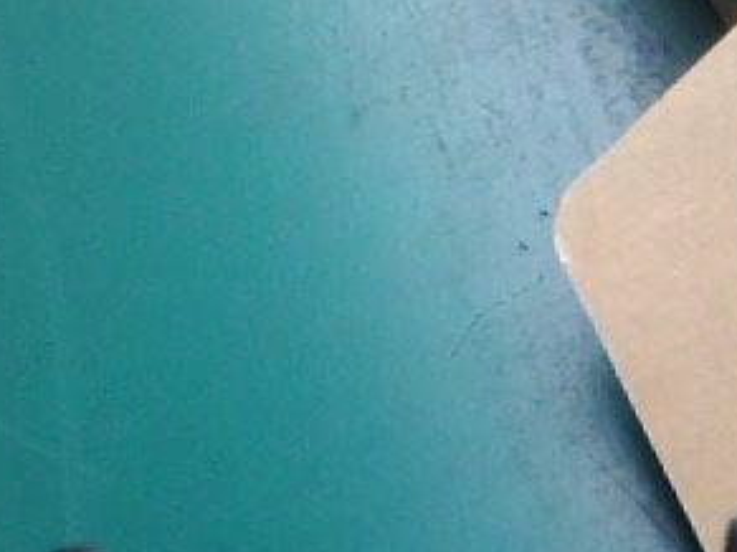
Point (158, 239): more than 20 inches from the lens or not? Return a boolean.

False

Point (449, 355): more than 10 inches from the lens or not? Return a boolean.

True

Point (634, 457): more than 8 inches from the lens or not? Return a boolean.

True

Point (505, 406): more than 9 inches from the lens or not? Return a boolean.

True

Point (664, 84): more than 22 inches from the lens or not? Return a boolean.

False

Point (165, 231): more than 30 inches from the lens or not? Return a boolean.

False

